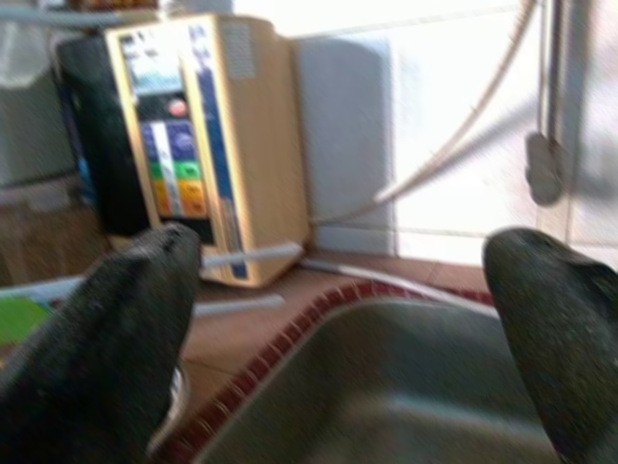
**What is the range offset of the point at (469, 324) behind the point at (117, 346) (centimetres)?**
38.0 cm

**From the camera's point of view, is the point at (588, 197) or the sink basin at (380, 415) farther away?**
The sink basin at (380, 415)

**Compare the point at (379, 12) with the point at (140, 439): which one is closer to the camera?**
The point at (140, 439)

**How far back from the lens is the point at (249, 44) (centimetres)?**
42.6 cm

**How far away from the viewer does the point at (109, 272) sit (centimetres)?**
7.3 cm

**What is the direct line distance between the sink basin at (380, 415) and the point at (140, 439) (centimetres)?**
48.2 cm

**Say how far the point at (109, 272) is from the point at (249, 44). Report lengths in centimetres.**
40.2 cm

